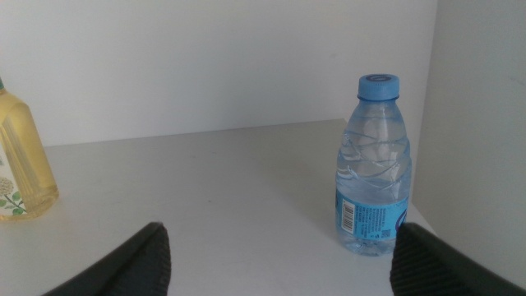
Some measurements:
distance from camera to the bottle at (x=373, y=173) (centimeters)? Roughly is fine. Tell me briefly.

Somewhere near 32 cm.

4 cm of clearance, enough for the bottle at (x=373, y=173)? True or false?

false

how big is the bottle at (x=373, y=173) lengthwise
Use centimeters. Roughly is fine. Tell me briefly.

close to 16 cm

